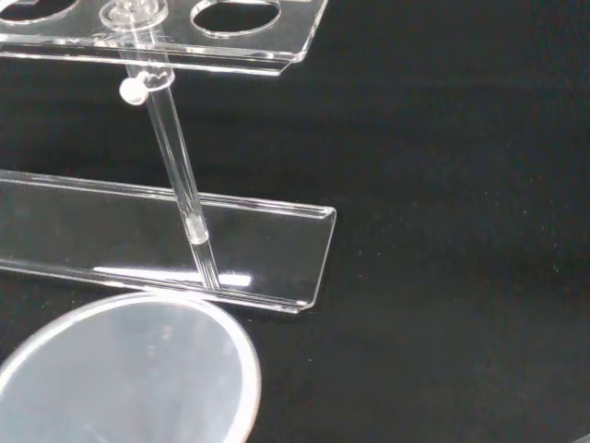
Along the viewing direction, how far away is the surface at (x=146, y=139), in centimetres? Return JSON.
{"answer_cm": 52.8}
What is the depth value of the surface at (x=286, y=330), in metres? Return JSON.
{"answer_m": 0.375}
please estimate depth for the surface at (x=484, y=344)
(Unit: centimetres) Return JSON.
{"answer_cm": 35.9}
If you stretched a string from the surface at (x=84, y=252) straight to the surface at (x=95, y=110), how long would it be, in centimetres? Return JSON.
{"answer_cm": 19.3}
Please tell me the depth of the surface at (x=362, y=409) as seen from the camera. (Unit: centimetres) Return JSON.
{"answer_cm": 33.5}
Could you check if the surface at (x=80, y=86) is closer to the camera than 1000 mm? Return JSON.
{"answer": true}
